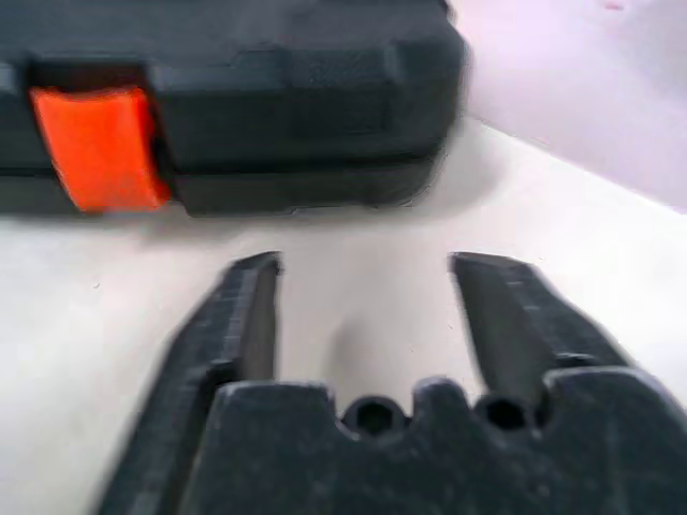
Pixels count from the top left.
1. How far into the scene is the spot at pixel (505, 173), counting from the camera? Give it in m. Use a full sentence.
From the viewpoint of this photo, the spot at pixel (505, 173) is 0.181 m away.
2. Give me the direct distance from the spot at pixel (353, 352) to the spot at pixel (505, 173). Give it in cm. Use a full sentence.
Measured in 3D, the distance from the spot at pixel (353, 352) to the spot at pixel (505, 173) is 10.6 cm.
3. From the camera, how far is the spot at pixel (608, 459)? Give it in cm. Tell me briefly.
The spot at pixel (608, 459) sits 5.2 cm from the camera.
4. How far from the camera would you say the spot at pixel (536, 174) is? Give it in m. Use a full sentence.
The estimated depth of the spot at pixel (536, 174) from the camera is 0.183 m.
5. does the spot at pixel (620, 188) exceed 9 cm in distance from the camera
Yes
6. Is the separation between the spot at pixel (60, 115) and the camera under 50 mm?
No
